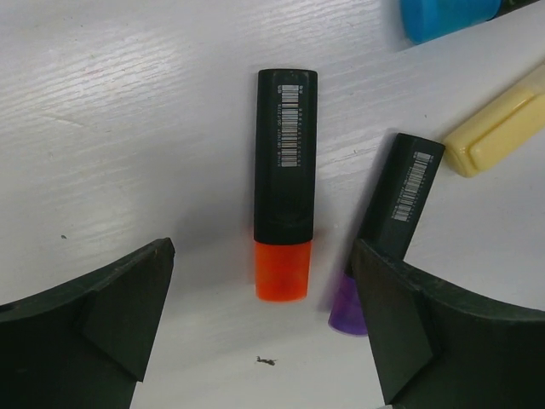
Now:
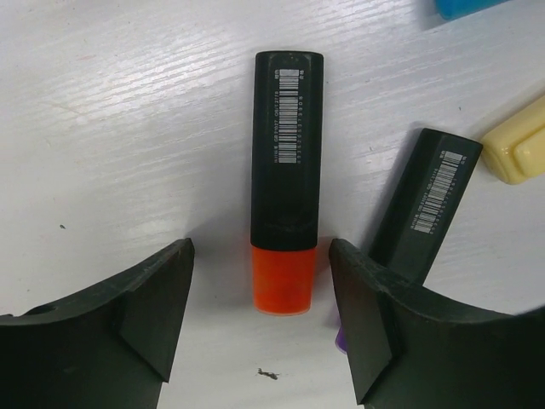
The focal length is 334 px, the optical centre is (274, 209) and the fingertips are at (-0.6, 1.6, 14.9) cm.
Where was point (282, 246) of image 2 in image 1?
[284, 240]
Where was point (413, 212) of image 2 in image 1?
[393, 204]
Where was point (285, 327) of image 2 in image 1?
[281, 312]
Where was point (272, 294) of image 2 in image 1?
[272, 284]
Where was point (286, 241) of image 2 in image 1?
[287, 235]
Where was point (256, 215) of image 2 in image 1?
[260, 213]
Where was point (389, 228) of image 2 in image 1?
[373, 219]
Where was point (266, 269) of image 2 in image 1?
[267, 262]
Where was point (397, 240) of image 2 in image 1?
[380, 229]
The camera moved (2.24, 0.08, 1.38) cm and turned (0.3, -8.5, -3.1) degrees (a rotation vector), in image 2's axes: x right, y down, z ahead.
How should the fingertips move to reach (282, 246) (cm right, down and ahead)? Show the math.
Match in image 1: (284, 240)
Lens distortion: small
Corrected for the turn = (284, 240) rotated by (-0.3, 8.5, 3.1) degrees = (332, 244)
Parallax in x = 332 - 282 = 50 px
Pixels from centre = 332 - 274 = 58 px
Depth = (focal length · move right - pixels from centre · move ahead) / parallax = (334 · 2.24 - 58 · 1.38) / 50 = (748.16 - 80.04) / 50 = 668.12 / 50 = 13.4 cm
Right of the camera = (x - centre x) · depth / focal length = (282 - 274) · 13.4 / 334 = 0.3 cm
Down from the camera = (y - centre y) · depth / focal length = (246 - 209) · 13.4 / 334 = 1.5 cm
Offset = (right, down, depth) - fingertips = (0.3, 1.5, 13.4) - (-0.6, 1.6, 14.9) = (0.9, -0.1, -1.5) cm
Between the fingers? maybe
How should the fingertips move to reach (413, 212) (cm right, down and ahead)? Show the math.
Match in image 1: (393, 204)
Lens distortion: small
Corrected for the turn = (393, 204) rotated by (-0.3, 8.5, 3.1) degrees = (452, 214)
Parallax in x = 452 - 413 = 39 px
Pixels from centre = 452 - 274 = 178 px
Depth = (focal length · move right - pixels from centre · move ahead) / parallax = (334 · 2.24 - 178 · 1.38) / 39 = (748.16 - 245.64) / 39 = 502.52 / 39 = 12.9 cm
Right of the camera = (x - centre x) · depth / focal length = (413 - 274) · 12.9 / 334 = 5.4 cm
Down from the camera = (y - centre y) · depth / focal length = (212 - 209) · 12.9 / 334 = 0.1 cm
Offset = (right, down, depth) - fingertips = (5.4, 0.1, 12.9) - (-0.6, 1.6, 14.9) = (6.0, -1.5, -2.0) cm
Between the fingers? no
